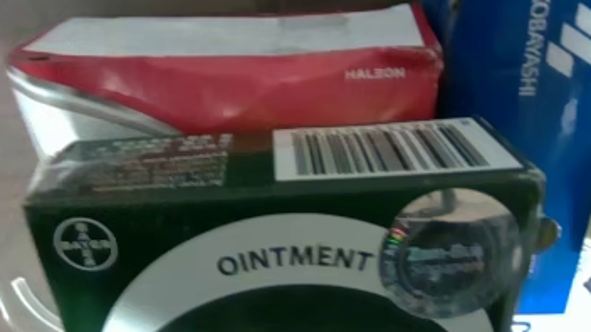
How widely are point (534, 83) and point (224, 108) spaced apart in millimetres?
52

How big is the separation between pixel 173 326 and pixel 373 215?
30mm

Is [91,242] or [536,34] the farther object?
[536,34]

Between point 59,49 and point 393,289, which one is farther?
point 59,49

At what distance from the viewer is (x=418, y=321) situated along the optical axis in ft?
0.23

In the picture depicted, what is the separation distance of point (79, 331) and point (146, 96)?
3.7 cm

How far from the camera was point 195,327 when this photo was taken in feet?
0.23

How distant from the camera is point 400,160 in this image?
0.232 ft

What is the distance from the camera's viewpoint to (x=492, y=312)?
70 millimetres

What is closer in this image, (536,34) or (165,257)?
(165,257)

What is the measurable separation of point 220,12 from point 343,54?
1.68 inches

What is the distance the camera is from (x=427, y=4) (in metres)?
0.10

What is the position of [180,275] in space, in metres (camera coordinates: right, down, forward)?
(-0.014, 0.014, 0.067)

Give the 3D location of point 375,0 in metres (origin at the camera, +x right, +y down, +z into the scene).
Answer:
(0.017, -0.035, 0.119)

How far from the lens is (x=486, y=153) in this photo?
71 mm

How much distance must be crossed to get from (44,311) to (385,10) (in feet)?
0.41

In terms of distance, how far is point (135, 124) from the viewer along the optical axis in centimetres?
8.7

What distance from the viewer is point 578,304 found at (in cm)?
11.1

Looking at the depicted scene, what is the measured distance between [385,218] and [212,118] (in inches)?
1.41

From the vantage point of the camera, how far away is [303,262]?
0.07 metres

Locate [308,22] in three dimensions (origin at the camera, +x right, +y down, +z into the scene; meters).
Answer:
(0.002, -0.026, 0.101)
